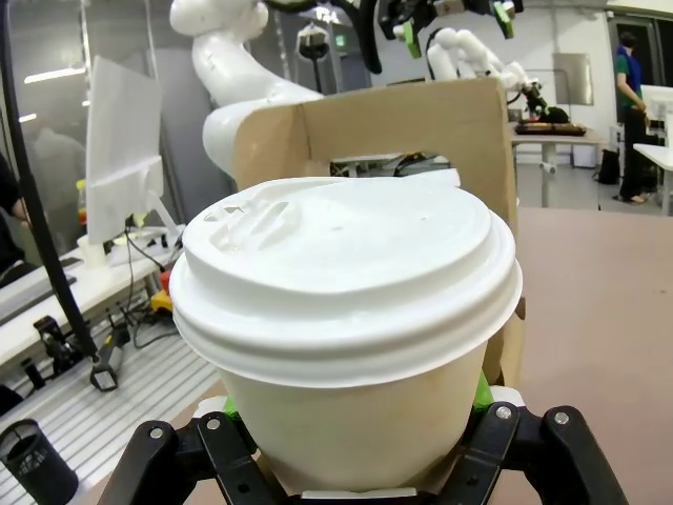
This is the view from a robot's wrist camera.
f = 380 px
> Which is farther out, the spot at (340, 241) or the spot at (267, 74)?
The spot at (267, 74)
> Which has the lower depth value, the spot at (147, 58) or the spot at (398, 287)?
The spot at (398, 287)
> From where the camera stands, is the spot at (128, 158) or the spot at (37, 170) closer?
The spot at (128, 158)
> Please compute the straight-line distance between the spot at (368, 119) and the spot at (147, 58). Answer in cm. Roughly is fine.
361 cm
> depth from camera for the spot at (368, 119)
Answer in cm. Roughly is fine.
14 cm
> Compute the norm of the vector from the spot at (37, 170) to the spot at (128, 158). Answer in cm. Roughly is fine.
213 cm
> Checking: how far is the spot at (340, 241) from the spot at (267, 74), in cm? Roughly is fine.
69 cm
